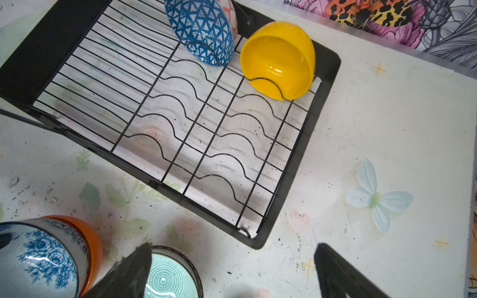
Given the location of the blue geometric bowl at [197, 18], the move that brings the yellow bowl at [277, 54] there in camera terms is 0.117 metres left, 0.035 metres up and 0.021 metres back.
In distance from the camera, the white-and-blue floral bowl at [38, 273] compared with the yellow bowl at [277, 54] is closer.
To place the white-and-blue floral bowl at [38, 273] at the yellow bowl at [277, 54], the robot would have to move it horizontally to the right in the image.
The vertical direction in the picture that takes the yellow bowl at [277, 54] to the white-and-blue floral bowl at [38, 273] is down.
